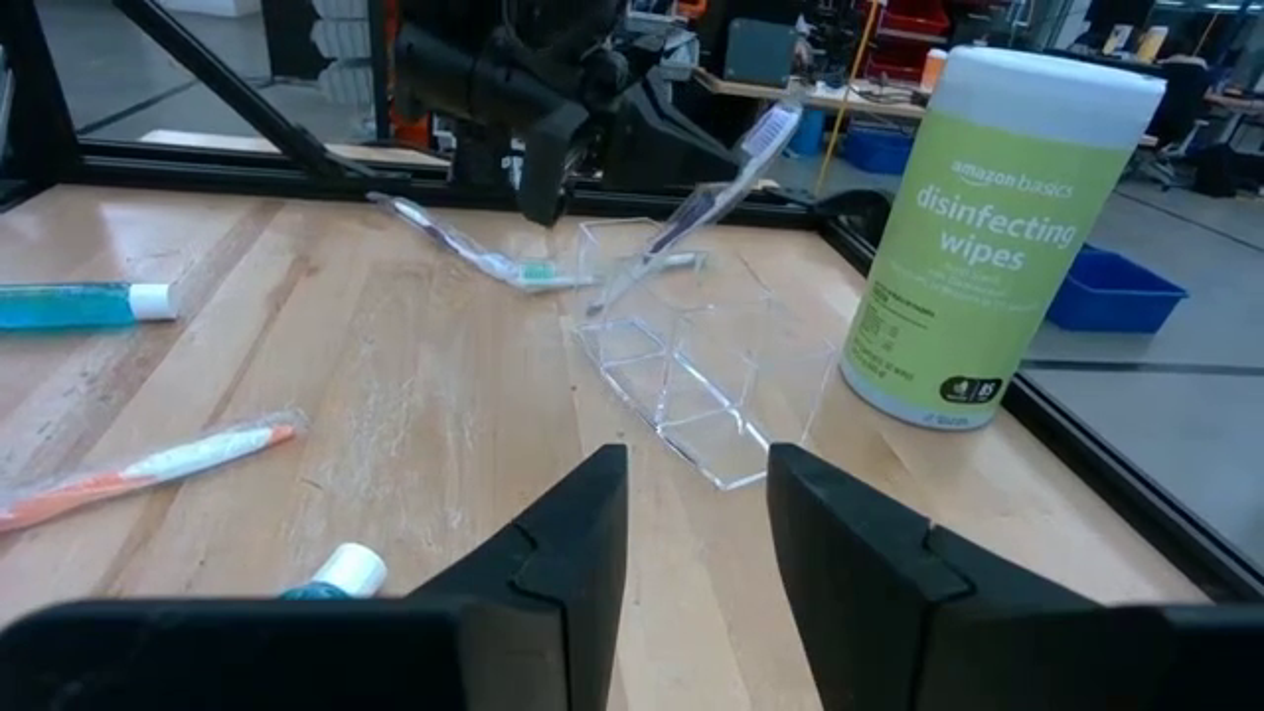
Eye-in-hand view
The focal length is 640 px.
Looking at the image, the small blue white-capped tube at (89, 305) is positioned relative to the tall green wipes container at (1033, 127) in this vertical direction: down.
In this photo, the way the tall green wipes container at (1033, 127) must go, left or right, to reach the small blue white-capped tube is left.
